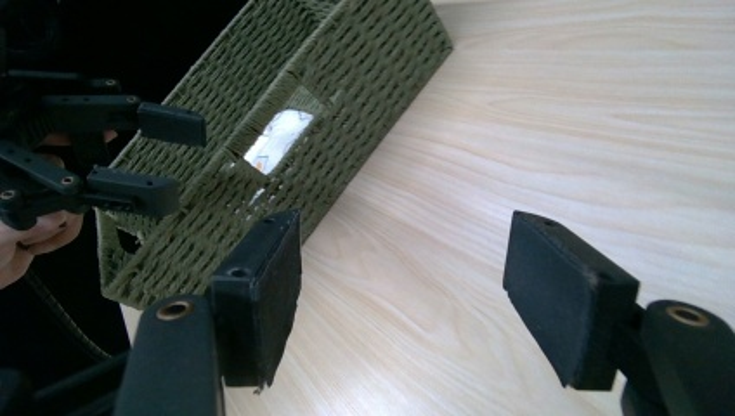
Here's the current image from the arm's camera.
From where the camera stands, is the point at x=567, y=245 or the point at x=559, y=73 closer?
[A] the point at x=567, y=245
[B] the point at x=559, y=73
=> A
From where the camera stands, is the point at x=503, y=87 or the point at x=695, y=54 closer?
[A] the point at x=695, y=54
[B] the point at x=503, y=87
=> A
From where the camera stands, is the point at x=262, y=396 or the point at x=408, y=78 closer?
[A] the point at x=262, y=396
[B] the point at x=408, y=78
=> A
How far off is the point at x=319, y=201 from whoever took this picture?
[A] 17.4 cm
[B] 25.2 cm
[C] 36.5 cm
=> C
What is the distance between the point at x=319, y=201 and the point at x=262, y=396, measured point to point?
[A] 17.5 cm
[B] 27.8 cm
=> A
